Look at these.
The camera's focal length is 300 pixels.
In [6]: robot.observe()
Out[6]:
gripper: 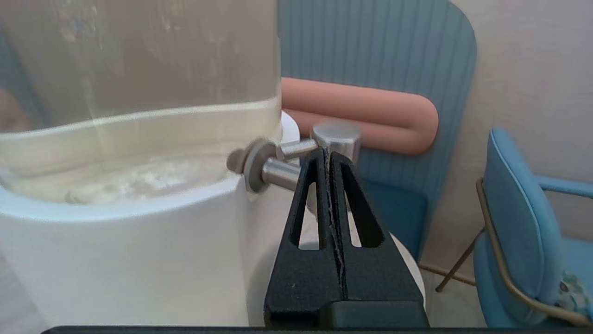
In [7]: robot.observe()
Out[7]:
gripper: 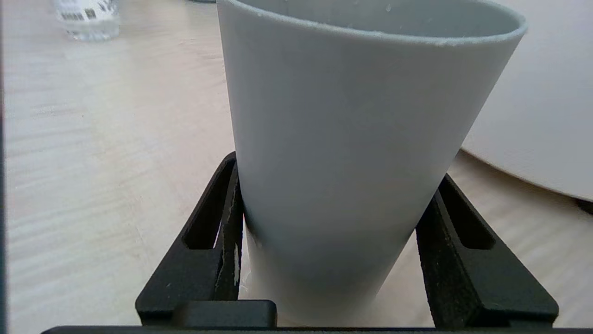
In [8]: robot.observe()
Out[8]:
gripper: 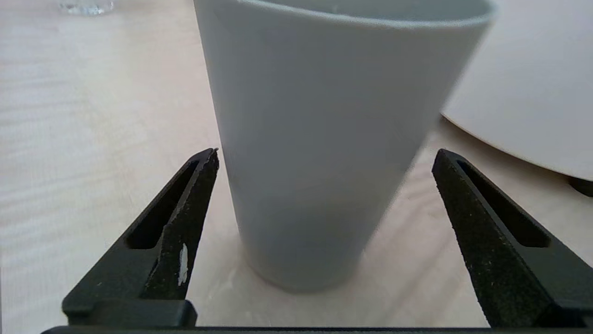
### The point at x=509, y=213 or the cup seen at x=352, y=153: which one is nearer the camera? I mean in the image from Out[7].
the cup seen at x=352, y=153

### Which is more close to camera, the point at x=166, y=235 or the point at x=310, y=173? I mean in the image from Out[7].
the point at x=310, y=173

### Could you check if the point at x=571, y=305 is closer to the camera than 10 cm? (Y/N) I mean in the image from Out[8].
Y

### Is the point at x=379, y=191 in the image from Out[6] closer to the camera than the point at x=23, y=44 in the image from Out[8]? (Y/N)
N

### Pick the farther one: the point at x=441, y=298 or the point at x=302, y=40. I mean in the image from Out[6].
the point at x=441, y=298

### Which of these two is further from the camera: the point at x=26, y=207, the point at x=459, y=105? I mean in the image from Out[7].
the point at x=26, y=207

